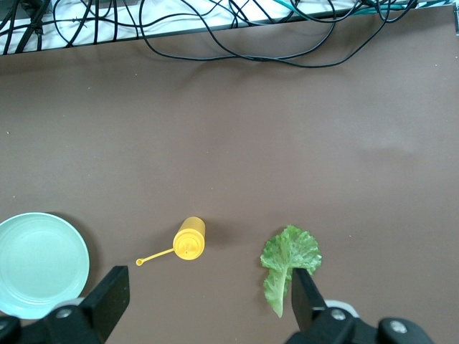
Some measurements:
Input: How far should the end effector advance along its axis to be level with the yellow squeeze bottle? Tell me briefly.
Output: Around 24cm to go.
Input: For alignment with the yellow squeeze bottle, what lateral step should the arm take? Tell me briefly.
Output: Should be 5cm to the left.
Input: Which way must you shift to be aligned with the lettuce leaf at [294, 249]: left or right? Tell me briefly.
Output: Should be right.
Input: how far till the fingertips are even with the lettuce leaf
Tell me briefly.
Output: Roughly 38cm ahead of the tips.
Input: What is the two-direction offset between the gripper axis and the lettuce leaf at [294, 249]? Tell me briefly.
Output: Go 14cm to the right and 14cm down.
